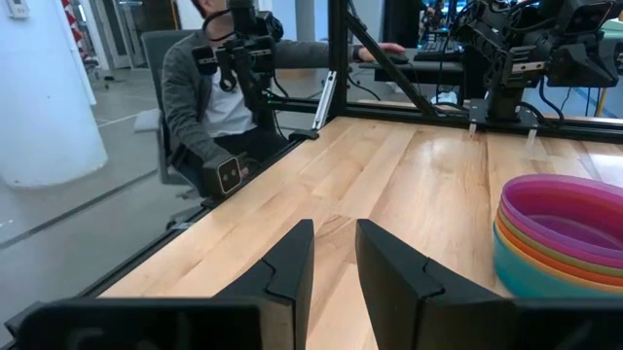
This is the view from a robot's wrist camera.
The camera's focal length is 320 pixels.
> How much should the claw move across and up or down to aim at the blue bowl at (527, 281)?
Right by 171 mm, down by 118 mm.
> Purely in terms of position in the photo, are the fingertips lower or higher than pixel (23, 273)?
Higher.
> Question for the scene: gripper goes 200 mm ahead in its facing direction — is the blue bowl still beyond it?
Nope.
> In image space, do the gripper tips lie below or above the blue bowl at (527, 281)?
Above.
